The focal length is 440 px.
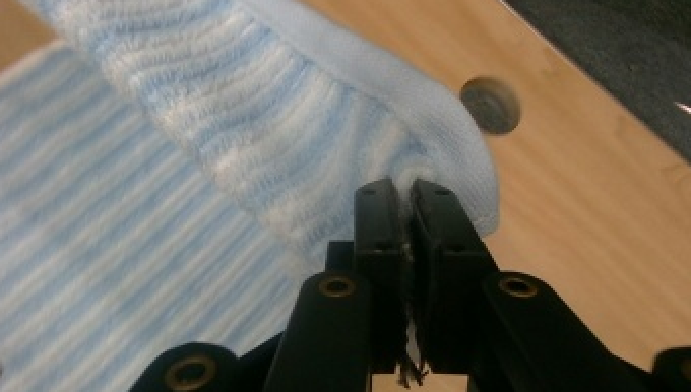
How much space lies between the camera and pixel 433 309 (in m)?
0.08

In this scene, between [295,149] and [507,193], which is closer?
[295,149]

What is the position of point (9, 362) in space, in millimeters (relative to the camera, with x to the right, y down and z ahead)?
(-175, 87, 232)

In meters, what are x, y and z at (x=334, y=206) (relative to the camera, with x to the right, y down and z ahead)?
(-0.004, 0.004, 0.178)

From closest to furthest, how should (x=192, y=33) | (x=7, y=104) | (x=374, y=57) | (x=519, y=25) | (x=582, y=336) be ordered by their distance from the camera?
(x=582, y=336) < (x=374, y=57) < (x=192, y=33) < (x=7, y=104) < (x=519, y=25)

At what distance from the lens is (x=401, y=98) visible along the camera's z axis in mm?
172

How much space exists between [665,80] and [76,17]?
4.748 feet

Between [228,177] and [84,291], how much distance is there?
12.6 centimetres

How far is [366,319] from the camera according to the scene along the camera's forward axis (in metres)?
0.07

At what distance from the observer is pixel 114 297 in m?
0.25

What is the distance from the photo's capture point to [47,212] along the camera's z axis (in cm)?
25.8

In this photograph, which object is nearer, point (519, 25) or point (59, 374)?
point (59, 374)

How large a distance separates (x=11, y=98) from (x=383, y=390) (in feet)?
0.94

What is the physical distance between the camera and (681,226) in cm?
32.7

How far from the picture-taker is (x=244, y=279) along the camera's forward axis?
0.864 ft

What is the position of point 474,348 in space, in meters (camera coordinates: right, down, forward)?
(0.023, 0.027, 0.078)

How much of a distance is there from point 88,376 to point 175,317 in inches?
2.01

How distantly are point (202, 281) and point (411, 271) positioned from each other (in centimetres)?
19.8

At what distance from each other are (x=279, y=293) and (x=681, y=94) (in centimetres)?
138.6

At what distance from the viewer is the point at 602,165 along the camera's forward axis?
1.083 feet

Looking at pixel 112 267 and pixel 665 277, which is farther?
pixel 665 277

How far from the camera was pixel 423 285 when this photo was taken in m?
0.08

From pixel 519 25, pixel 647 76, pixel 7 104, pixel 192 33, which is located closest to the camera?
pixel 192 33
